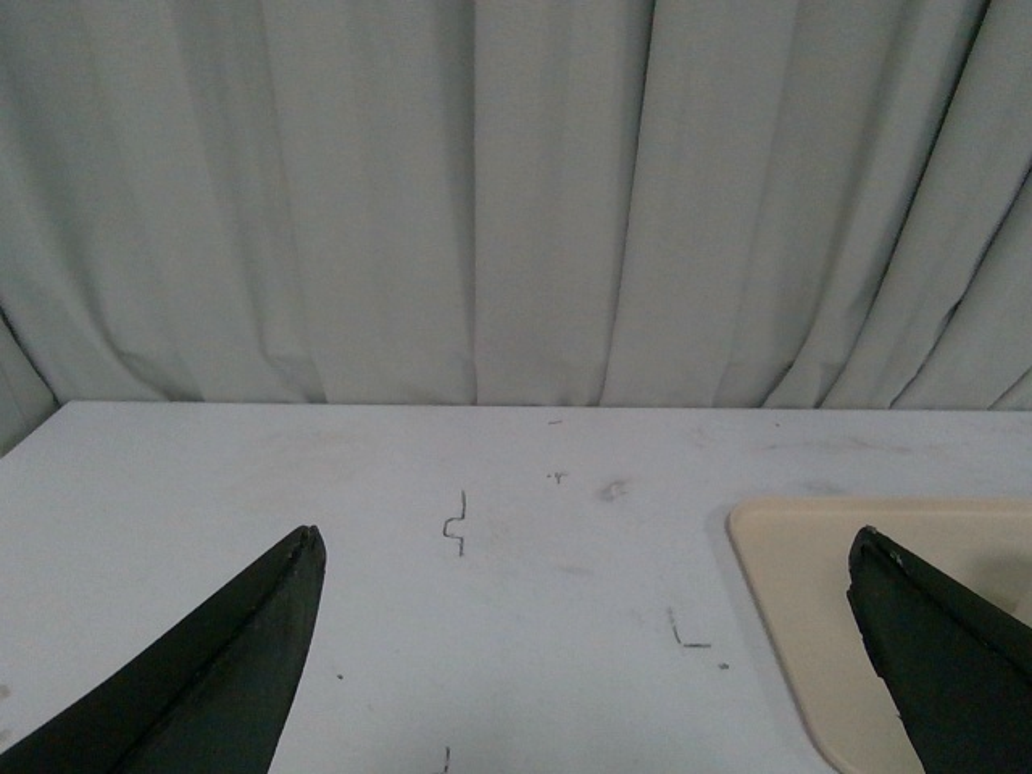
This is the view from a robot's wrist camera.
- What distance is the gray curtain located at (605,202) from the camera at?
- It's roughly 48.5cm from the lens.
